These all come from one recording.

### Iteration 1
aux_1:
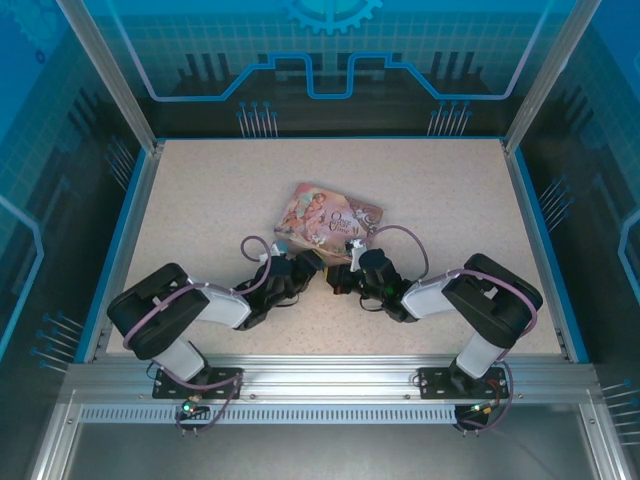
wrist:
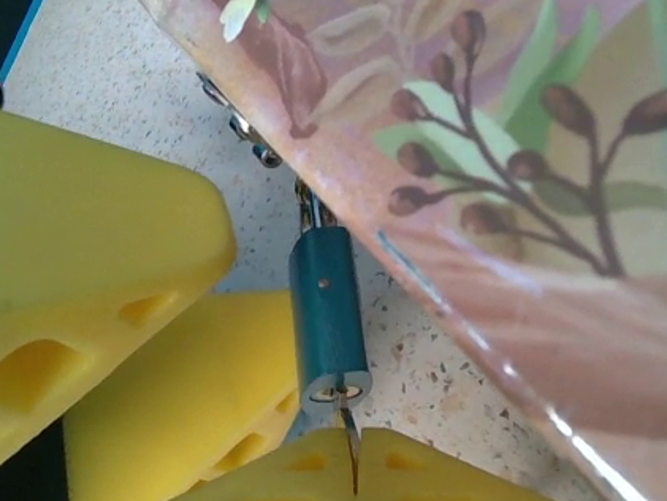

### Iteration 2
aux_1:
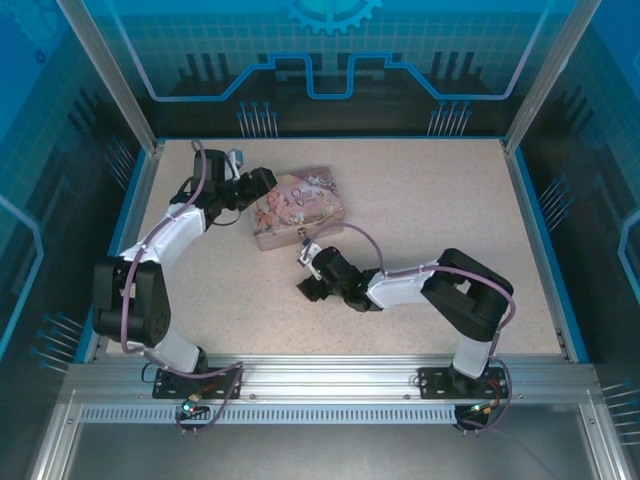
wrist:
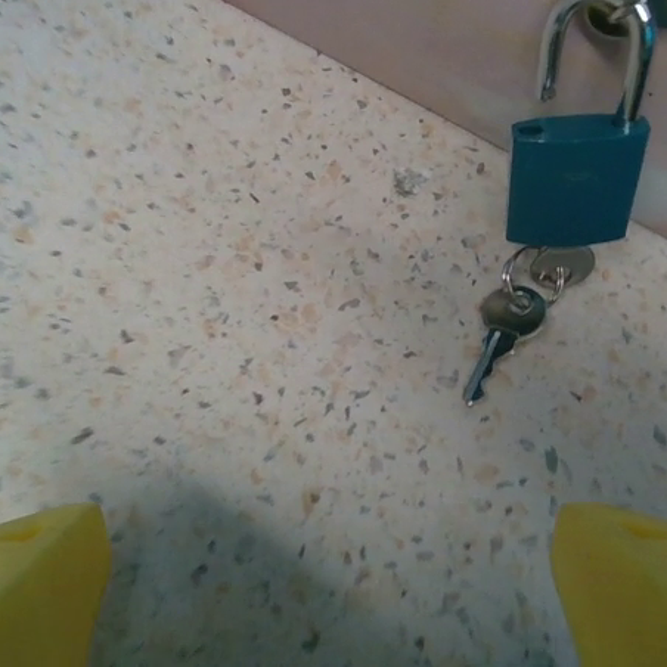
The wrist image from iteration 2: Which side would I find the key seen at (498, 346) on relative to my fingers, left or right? right
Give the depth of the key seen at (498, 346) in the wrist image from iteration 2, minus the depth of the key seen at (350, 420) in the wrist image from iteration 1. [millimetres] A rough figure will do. 37
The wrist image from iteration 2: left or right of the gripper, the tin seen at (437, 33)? right
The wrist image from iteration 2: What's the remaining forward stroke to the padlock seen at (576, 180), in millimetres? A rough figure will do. 45
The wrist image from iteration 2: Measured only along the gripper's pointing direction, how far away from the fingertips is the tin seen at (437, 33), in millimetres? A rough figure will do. 82
